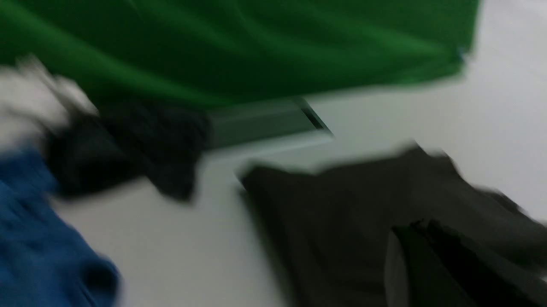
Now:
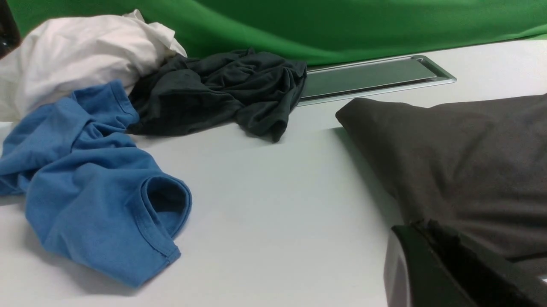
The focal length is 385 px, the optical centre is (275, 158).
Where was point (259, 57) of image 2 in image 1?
[168, 115]
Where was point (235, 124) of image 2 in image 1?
[146, 178]
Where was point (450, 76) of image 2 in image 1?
[327, 130]
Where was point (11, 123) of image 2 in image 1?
out of view
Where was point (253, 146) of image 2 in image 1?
[168, 209]
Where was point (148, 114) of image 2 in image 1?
[67, 179]
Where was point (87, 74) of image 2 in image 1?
[3, 147]
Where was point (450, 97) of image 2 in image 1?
[327, 151]
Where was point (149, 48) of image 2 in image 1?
[63, 114]
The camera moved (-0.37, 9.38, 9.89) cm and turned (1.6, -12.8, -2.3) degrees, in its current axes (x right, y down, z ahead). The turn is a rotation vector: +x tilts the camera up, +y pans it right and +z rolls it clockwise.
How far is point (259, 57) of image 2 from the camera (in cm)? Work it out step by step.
Same point in image 1: (168, 115)
Lens distortion: small
Without the rotation = (168, 115) rotated by (-1.6, 12.8, 2.3) degrees = (258, 125)
Disparity in y = 125 - 57 = 68 px
Pixels from centre = 125 - 158 = -33 px
Depth = (focal length · move down - pixels from centre · move ahead) / disparity = (385 · 9.38 - (-33) · 9.89) / 68 = (3611.3 - (-326.37)) / 68 = 3937.67 / 68 = 57.9 cm
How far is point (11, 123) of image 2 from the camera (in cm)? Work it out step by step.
Same point in image 1: out of view, so can't triangulate
Depth ≈ 59.5 cm
